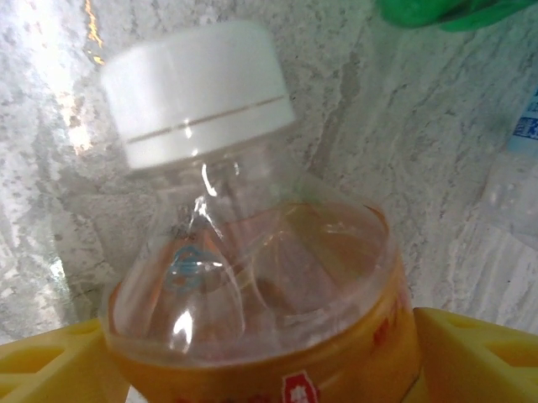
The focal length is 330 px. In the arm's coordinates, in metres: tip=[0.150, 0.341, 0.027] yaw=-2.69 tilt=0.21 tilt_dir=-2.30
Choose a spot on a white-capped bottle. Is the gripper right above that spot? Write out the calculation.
White-capped bottle: pixel (253, 277)
Going straight down, the gripper lands at: (265, 298)
Error right in the image ≈ -0.007 m
Error up in the image ≈ 0.027 m
Image right, in the arm's axes = (cos(yaw), sin(yaw)) = (cos(-2.69), sin(-2.69)) = (-0.900, -0.436)
Image up, in the arm's axes = (-sin(yaw), cos(yaw)) = (0.436, -0.900)
Move = error right × image right + error up × image up = -0.007 × (-0.900, -0.436) + 0.027 × (0.436, -0.900) = (0.018, -0.021) m
New position = tip + move = (0.150, 0.341) + (0.018, -0.021) = (0.168, 0.320) m
Length of the move = √(0.018² + (-0.021)²) = 0.028 m
Lined up (within 0.02 m)? 0.028 ≥ 0.02, so no
